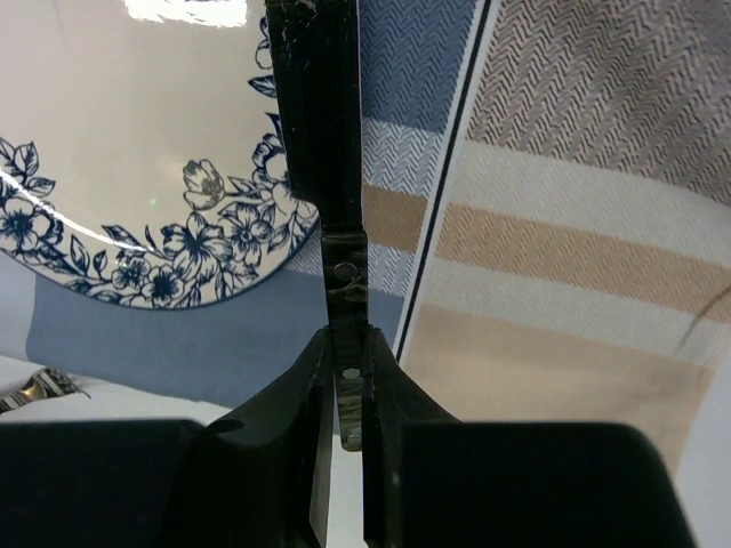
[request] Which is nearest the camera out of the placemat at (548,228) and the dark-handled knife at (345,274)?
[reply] The dark-handled knife.
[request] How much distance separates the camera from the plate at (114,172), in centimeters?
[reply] Approx. 21.2 centimeters.
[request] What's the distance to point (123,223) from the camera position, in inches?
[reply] Approx. 8.8 inches.
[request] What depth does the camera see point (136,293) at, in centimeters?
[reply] Approx. 22.9 centimeters.
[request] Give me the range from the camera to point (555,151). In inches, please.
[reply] Approx. 7.0 inches.
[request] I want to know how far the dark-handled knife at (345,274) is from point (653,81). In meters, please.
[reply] Approx. 0.132 meters.
